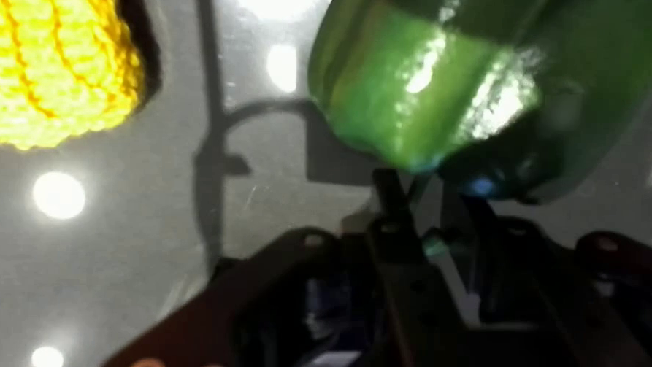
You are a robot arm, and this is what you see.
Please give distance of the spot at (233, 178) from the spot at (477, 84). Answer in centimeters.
12.4
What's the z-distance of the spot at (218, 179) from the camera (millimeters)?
217
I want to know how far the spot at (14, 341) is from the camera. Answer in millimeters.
260
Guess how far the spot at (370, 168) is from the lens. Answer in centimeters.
20.9
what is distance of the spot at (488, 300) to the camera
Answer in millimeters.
131
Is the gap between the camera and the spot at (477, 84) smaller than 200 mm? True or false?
True.
